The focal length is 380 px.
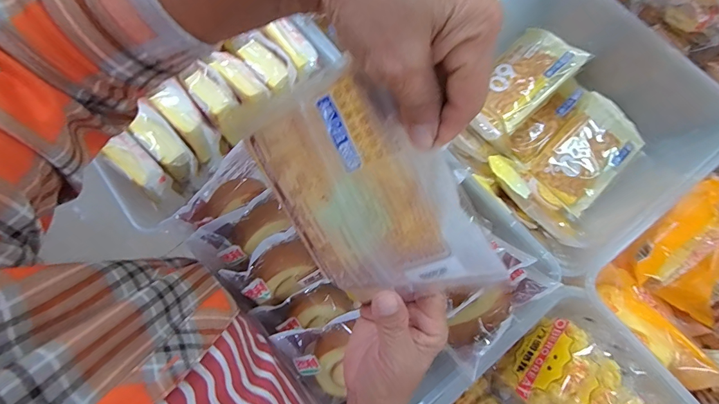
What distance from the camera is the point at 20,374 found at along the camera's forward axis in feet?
0.53

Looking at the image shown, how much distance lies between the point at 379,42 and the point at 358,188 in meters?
0.09

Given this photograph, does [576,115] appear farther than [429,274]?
Yes

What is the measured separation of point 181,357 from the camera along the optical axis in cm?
23.0

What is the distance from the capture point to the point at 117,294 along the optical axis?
8.70 inches

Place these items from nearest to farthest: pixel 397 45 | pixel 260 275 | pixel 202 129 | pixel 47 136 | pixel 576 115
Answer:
pixel 397 45 < pixel 47 136 < pixel 260 275 < pixel 202 129 < pixel 576 115

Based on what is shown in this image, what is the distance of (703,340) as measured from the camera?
1.394 ft

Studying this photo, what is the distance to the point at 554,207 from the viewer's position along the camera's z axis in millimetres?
405

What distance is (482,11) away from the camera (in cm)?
14.9

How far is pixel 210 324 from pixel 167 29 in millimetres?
192

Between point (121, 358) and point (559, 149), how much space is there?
51.7 centimetres

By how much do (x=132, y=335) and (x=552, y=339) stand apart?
35.2 centimetres

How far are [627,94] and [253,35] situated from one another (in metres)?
0.49

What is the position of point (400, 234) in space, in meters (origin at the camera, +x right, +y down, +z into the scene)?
(0.023, 0.019, 0.216)

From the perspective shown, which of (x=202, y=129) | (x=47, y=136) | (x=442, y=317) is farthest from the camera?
(x=202, y=129)

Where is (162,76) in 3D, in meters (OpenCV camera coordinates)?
(-0.118, -0.075, 0.225)

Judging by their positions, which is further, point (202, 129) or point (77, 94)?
point (202, 129)

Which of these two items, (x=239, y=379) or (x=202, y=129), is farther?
(x=202, y=129)

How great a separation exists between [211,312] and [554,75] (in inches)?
19.45

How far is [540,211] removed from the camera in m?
0.40

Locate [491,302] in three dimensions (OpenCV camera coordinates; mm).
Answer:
(125, 95, 357)

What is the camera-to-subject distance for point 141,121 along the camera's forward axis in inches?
15.74

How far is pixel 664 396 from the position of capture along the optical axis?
33.7 centimetres
